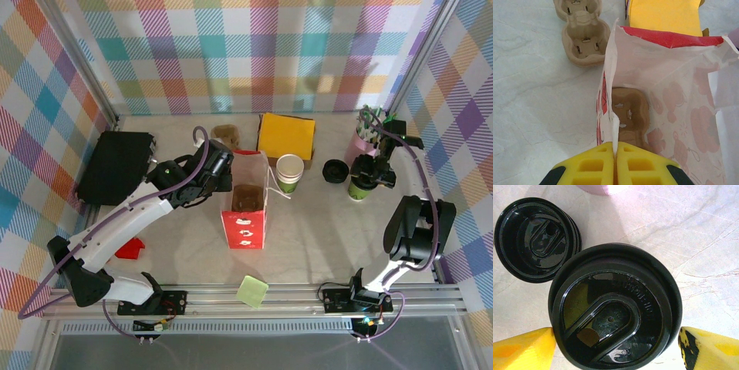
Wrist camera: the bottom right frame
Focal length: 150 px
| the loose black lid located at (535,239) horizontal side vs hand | left |
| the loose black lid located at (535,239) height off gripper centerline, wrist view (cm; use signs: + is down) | -3.5 |
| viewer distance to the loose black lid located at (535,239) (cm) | 17.9 |
